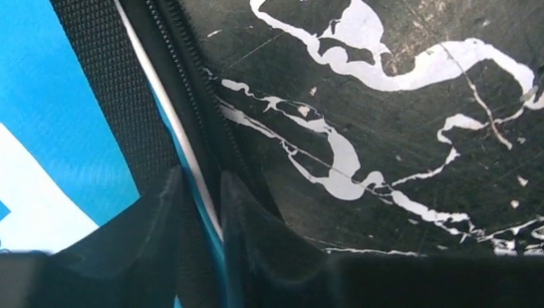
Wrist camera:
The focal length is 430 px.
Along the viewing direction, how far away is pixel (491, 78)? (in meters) 0.136
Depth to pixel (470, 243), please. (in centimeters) 16.0
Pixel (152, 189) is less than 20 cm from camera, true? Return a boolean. true
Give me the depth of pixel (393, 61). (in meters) 0.135
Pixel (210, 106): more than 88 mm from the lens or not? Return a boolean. true
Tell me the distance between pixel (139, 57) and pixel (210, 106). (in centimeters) 2.8
